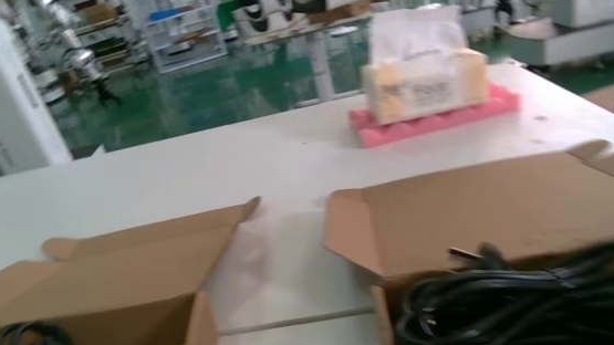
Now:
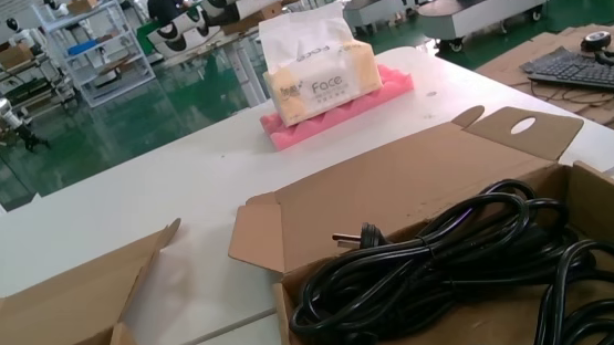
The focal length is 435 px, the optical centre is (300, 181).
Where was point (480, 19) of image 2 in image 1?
[576, 49]
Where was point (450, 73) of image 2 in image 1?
[565, 100]
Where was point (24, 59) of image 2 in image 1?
[108, 17]
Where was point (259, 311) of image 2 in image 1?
[341, 309]
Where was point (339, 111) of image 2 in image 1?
[436, 118]
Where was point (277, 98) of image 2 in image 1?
[375, 95]
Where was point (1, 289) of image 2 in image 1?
[75, 231]
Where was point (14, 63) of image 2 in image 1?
[99, 19]
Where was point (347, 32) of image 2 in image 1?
[460, 39]
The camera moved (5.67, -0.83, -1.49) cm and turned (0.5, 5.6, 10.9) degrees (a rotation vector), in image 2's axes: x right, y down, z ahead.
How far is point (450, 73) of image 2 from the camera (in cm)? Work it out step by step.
Same point in image 1: (565, 100)
Lens distortion: small
With the camera's turn undone = (565, 100) rotated by (-0.5, -5.6, -10.9) degrees = (491, 66)
Disparity in x = 491 - 450 = 41 px
Pixels from centre = 491 - 300 = 191 px
Depth = (focal length · move right - pixels from centre · move ahead) / disparity = (435 · 5.67 - 191 · (-1.49)) / 41 = (2466.45 - (-284.59)) / 41 = 2751.04 / 41 = 67.1 cm
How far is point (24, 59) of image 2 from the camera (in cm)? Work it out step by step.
Same point in image 1: (108, 17)
Lens distortion: small
With the camera's turn undone = (108, 17) rotated by (-0.5, -5.6, -10.9) degrees = (26, 58)
Disparity in x = 26 - 24 = 2 px, too small to triangulate
Estimated depth ≈ 512.5 cm
